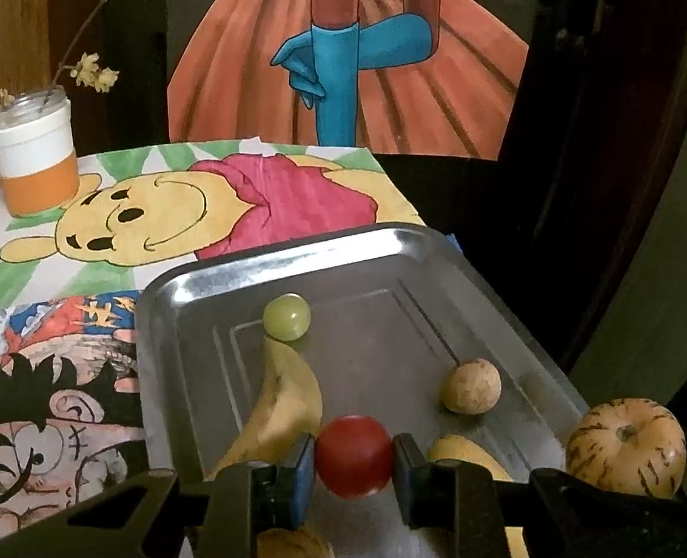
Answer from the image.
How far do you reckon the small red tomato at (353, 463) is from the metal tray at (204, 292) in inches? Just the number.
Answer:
6.6
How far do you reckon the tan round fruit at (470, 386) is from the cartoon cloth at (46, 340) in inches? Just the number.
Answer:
9.6
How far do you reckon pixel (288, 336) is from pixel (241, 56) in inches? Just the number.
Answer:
21.3
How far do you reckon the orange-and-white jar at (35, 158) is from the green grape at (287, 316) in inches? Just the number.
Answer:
11.3
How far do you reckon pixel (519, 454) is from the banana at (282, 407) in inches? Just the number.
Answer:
4.5
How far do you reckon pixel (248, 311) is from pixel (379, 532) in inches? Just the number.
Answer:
5.8
